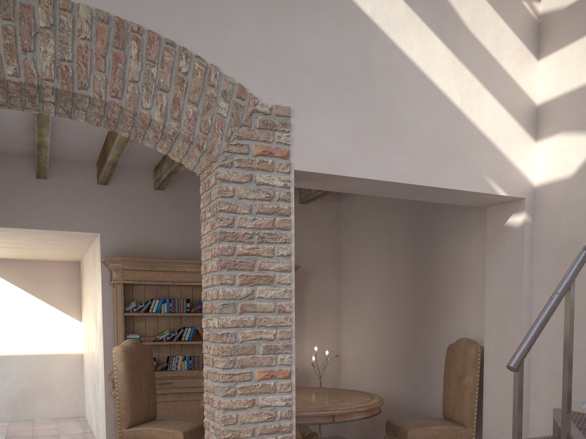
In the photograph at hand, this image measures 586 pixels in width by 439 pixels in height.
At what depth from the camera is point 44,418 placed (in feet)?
25.4

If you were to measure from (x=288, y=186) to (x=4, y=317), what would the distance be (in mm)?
6136

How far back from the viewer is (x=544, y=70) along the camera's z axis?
427 centimetres

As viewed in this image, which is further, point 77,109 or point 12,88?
point 77,109

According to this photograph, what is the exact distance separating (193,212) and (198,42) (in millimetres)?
3003

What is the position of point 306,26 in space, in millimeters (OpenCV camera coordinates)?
(81, -1057, 3589)

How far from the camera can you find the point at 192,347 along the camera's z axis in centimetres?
583

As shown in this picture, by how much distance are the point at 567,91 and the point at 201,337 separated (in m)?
3.85

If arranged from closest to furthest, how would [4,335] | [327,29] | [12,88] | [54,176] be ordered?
[12,88] < [327,29] < [54,176] < [4,335]

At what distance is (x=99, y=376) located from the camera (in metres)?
5.88

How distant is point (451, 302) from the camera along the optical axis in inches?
191

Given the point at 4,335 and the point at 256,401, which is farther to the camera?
the point at 4,335

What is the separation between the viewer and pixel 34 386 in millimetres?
7785

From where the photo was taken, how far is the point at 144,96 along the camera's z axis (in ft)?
10.2

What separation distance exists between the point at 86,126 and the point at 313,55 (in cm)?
212

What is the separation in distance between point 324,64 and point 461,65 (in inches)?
40.1

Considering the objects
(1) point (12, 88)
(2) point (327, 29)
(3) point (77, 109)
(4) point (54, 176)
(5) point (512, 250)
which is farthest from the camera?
(4) point (54, 176)

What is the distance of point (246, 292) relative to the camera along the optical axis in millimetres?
3160

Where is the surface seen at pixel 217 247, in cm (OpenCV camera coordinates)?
(-41, 15, 318)

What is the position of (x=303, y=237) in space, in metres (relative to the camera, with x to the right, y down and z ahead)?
(0.12, 0.21, 6.61)

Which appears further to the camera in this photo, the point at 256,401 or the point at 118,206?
the point at 118,206

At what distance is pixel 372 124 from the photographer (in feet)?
12.1

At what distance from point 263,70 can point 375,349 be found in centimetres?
340
